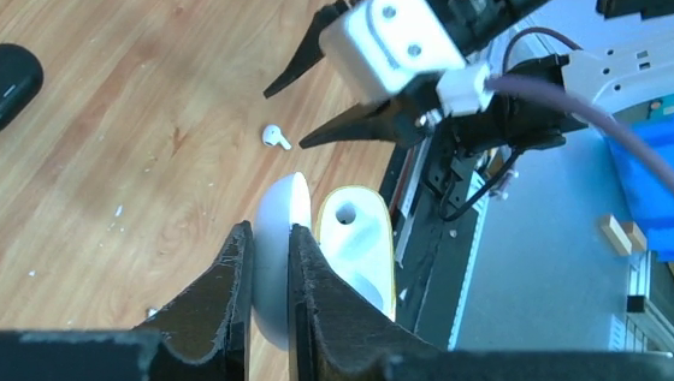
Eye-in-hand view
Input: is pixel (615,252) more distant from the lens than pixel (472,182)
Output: yep
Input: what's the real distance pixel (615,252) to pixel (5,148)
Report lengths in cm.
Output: 89.1
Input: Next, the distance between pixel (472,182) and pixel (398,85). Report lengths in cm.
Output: 44.5
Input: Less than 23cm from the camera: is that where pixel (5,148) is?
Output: nope
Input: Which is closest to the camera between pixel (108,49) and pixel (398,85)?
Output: pixel (398,85)
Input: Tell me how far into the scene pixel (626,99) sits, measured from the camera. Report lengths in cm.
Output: 49.3
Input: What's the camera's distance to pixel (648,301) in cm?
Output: 88.5
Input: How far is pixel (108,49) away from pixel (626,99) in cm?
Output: 44.6
